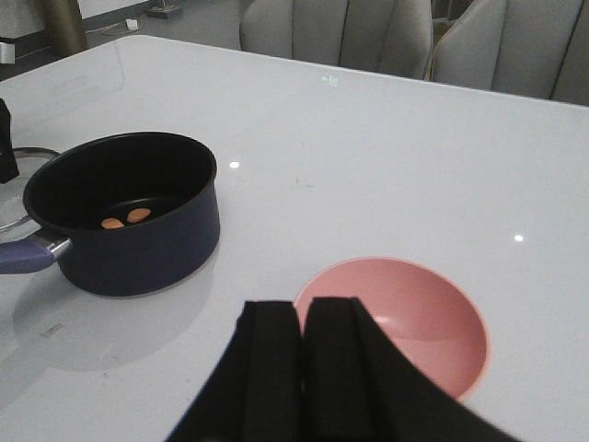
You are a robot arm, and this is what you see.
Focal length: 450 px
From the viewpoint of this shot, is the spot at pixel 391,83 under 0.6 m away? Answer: No
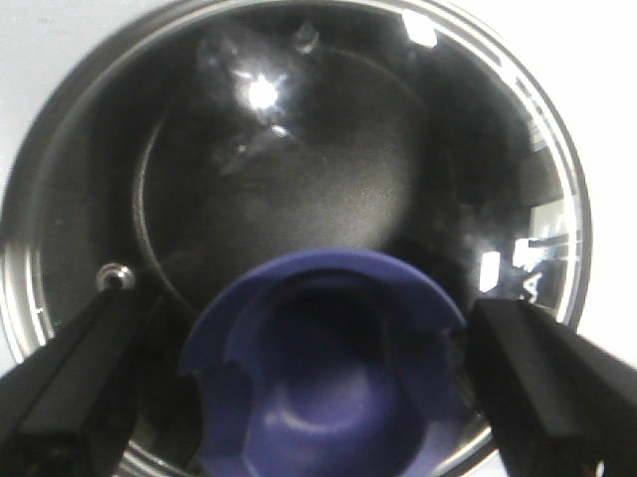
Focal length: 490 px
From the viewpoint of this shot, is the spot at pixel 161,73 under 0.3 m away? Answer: Yes
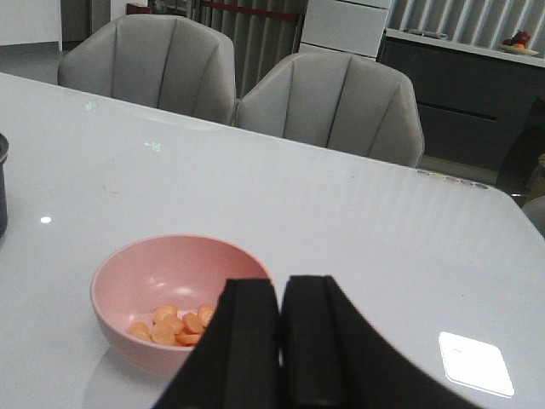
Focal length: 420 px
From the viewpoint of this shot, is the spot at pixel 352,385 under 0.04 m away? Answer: No
